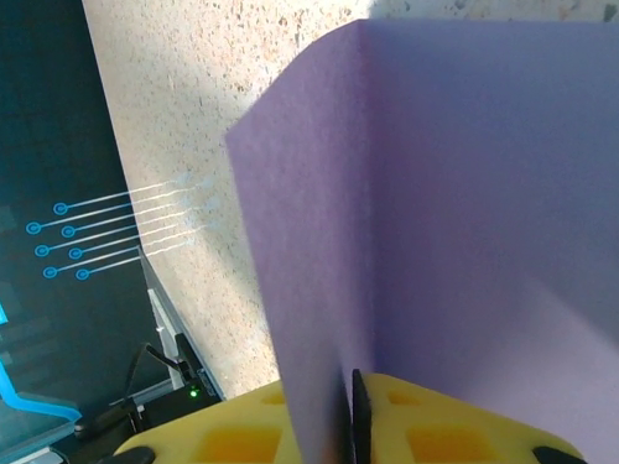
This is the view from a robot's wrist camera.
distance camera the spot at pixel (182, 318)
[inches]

22.9 inches

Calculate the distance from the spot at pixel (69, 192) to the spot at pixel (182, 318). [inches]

10.2 inches

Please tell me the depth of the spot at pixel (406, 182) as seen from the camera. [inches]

4.9 inches

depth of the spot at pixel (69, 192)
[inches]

26.7 inches

